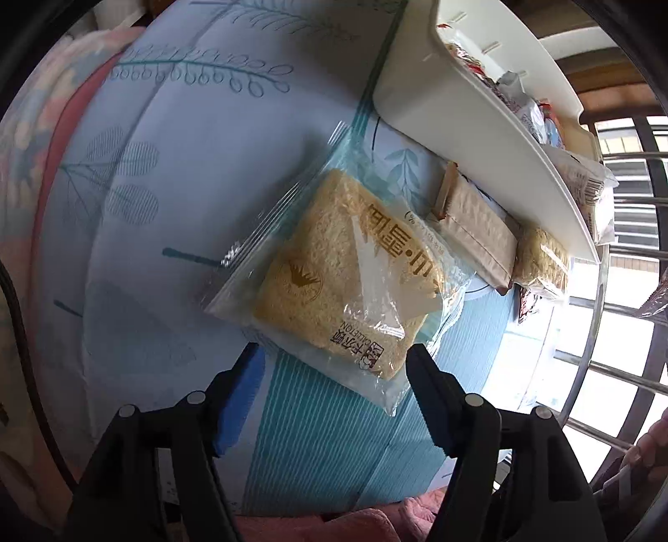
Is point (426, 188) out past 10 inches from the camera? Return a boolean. false
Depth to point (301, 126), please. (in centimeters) 14.3 centimeters
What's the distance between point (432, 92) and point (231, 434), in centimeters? 18.2 centimeters
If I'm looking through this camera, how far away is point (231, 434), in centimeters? 7.1 centimeters
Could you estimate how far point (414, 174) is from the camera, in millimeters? 180 millimeters
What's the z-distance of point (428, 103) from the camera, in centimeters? 11.7 centimeters
